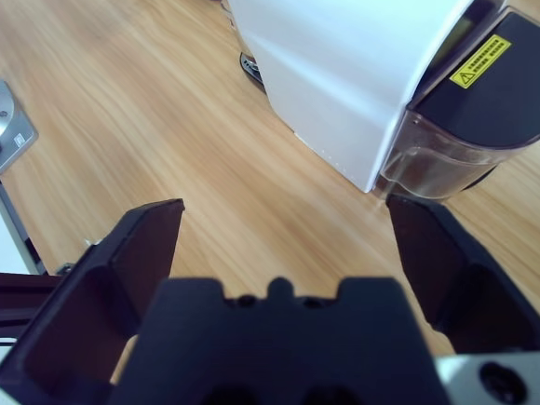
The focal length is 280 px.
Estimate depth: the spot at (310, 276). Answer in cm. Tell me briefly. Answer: About 31.7 cm from the camera.
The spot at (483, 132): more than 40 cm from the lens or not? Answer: no
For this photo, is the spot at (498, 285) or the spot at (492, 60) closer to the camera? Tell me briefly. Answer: The spot at (498, 285), I think.
